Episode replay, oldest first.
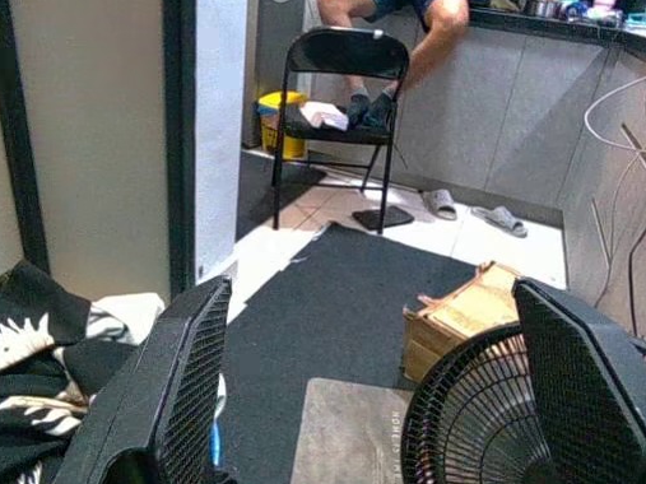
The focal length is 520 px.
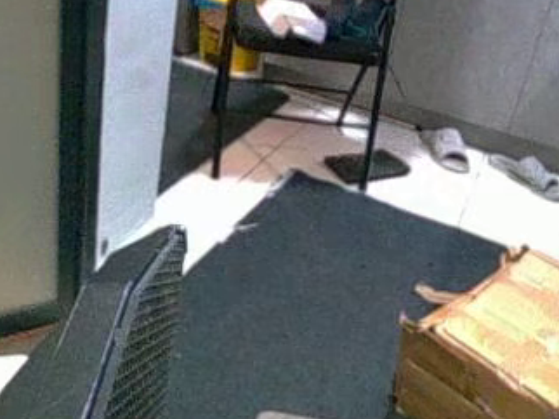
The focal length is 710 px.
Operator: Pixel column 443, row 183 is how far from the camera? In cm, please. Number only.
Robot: 186.7
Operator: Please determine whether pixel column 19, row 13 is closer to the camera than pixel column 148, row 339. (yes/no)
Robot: No
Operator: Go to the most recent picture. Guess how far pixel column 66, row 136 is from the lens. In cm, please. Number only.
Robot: 104.2
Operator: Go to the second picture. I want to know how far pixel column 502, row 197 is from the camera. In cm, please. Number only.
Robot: 185.6
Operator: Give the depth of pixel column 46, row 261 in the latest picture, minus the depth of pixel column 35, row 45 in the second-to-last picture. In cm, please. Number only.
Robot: 26.9
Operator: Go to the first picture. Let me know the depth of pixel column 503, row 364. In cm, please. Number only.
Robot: 53.2
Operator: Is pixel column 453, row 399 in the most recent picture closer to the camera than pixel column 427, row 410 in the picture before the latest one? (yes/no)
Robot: No
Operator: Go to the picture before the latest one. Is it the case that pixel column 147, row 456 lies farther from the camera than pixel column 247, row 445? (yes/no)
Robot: No
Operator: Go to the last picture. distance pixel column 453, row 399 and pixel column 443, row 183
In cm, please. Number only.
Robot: 88.5
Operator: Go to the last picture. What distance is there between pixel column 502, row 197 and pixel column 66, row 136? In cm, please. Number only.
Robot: 122.1
